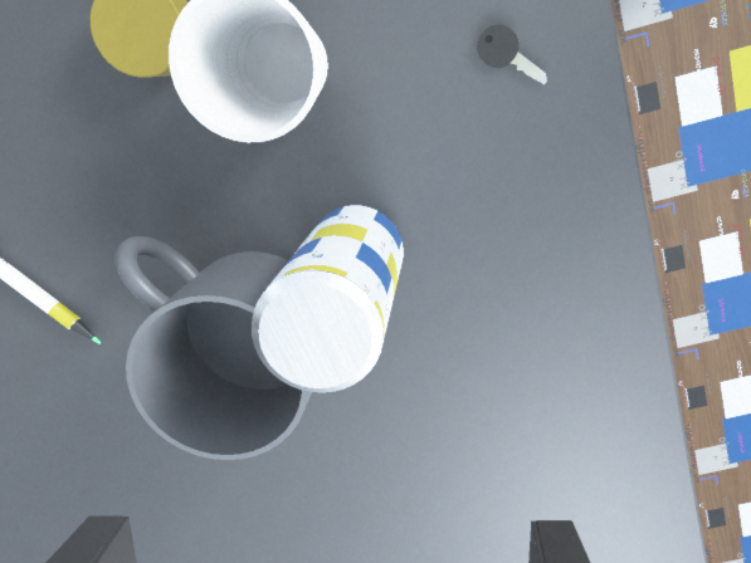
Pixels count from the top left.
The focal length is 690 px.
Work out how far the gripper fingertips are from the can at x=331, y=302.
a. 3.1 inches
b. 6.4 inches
b.
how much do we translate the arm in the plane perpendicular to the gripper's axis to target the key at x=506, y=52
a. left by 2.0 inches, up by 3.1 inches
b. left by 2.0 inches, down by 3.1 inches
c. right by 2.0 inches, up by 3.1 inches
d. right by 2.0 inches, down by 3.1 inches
c.
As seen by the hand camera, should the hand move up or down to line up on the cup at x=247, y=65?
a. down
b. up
b.
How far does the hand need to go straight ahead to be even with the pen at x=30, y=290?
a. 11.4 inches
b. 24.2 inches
a.
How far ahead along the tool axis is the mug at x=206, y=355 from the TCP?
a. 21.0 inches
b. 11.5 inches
b.
